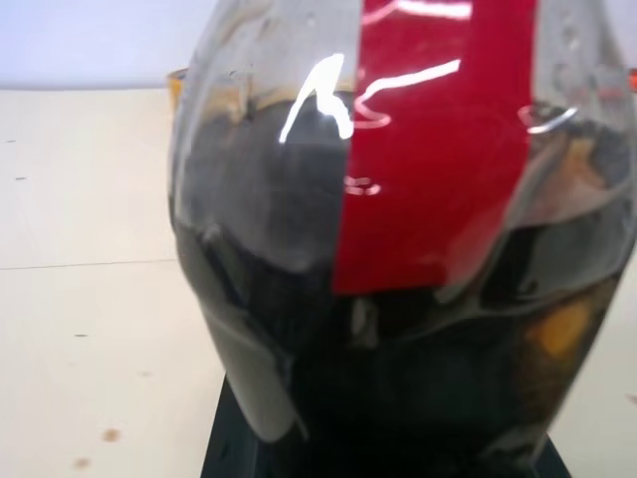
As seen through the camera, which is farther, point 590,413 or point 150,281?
point 150,281

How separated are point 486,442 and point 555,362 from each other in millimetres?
36

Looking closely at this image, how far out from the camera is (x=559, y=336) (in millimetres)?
107

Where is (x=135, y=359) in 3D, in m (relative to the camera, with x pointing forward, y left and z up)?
(0.164, 0.076, -0.049)

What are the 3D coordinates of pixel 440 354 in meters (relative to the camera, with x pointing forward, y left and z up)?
(0.096, -0.030, -0.027)

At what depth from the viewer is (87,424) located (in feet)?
0.462

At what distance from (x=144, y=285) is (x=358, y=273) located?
130mm

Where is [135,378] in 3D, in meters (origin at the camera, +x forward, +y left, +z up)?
(0.156, 0.073, -0.055)

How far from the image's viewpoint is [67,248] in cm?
22.9

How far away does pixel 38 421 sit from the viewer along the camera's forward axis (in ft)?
0.466

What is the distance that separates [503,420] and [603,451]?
0.083 meters

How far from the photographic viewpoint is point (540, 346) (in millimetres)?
102

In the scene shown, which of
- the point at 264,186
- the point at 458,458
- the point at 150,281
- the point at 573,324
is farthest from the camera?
the point at 150,281

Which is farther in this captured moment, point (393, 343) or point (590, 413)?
point (590, 413)

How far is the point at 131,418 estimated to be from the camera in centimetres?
14.3

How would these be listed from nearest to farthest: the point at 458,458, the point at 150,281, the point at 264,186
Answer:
the point at 458,458
the point at 264,186
the point at 150,281

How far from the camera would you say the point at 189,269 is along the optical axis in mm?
137

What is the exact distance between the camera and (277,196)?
14.2cm

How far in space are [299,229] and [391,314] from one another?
0.157 ft

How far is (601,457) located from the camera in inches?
5.21

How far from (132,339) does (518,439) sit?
0.502ft

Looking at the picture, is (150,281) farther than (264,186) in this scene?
Yes

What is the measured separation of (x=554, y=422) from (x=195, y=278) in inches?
5.48
